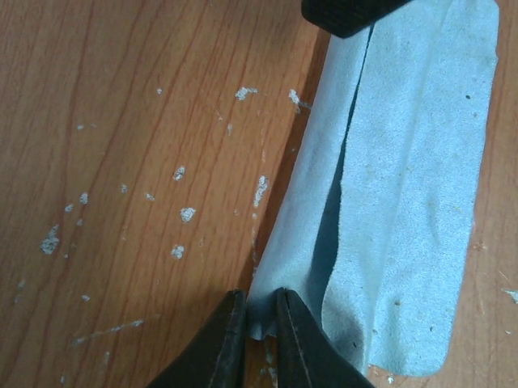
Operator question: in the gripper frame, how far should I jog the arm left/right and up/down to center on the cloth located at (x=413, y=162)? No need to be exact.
5 cm to the right / 4 cm up

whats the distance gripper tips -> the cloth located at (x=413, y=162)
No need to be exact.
~7 cm

